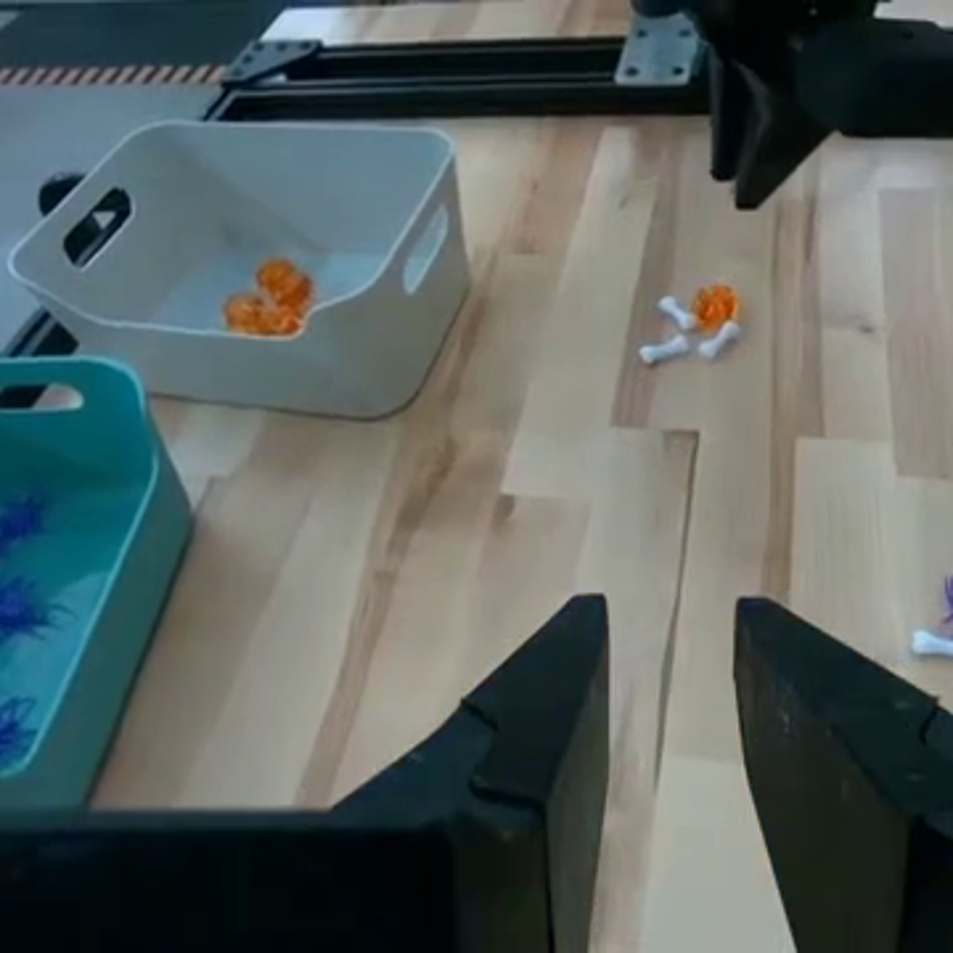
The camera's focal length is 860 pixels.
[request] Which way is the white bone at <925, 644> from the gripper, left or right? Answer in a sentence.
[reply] The side of the gripper that the white bone at <925, 644> is on is the right.
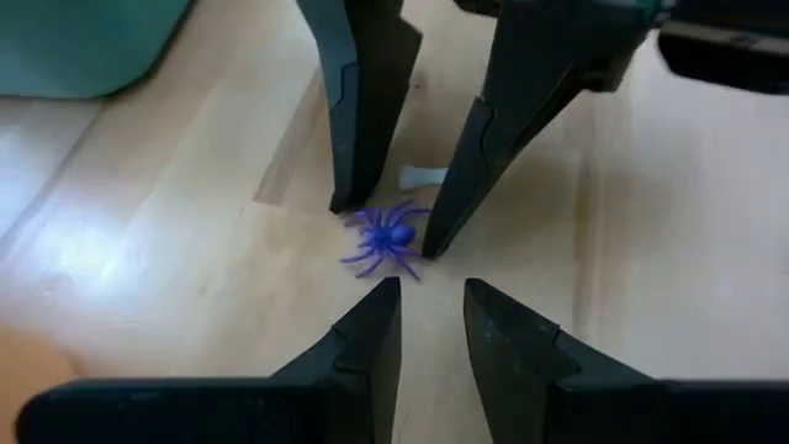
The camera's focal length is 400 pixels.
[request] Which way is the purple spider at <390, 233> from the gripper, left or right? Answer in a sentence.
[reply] The side of the gripper that the purple spider at <390, 233> is on is the left.
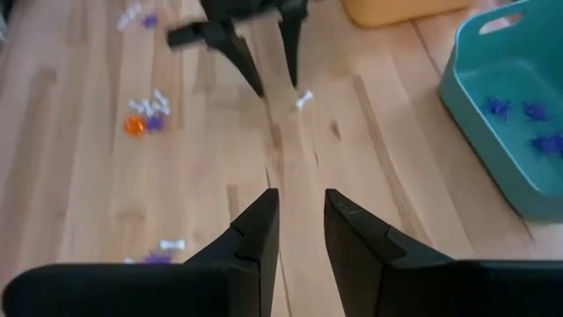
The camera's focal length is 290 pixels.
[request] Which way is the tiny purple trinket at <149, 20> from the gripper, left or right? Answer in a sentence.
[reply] The side of the gripper that the tiny purple trinket at <149, 20> is on is the left.
